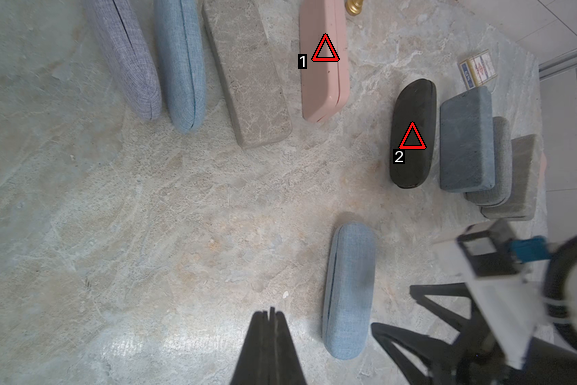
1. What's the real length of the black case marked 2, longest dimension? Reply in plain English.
Estimated 0.160 m.
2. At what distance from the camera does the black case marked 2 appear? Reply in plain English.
Looks like 0.339 m.
